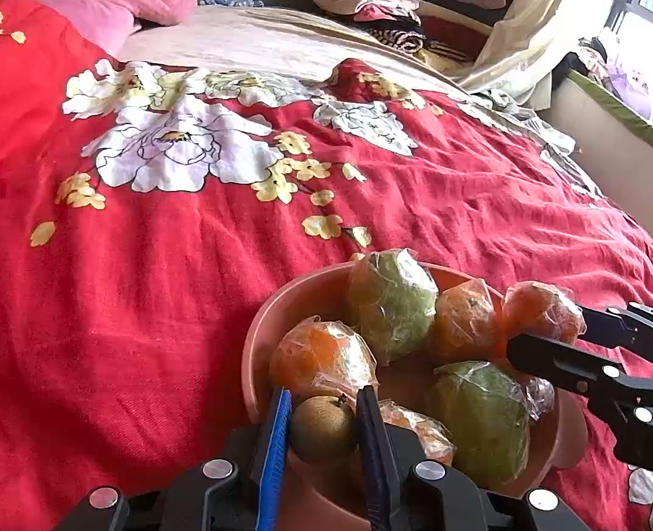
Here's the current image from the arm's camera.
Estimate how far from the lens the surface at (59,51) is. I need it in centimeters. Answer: 24.9 cm, roughly.
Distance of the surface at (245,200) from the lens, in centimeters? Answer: 21.3 cm.
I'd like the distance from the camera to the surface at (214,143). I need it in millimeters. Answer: 256 mm, roughly.
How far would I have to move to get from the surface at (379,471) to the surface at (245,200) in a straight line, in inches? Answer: roughly 6.8 in
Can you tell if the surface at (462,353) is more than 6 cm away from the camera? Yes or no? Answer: Yes
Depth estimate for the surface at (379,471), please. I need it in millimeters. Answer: The camera is 76 mm from the surface at (379,471).
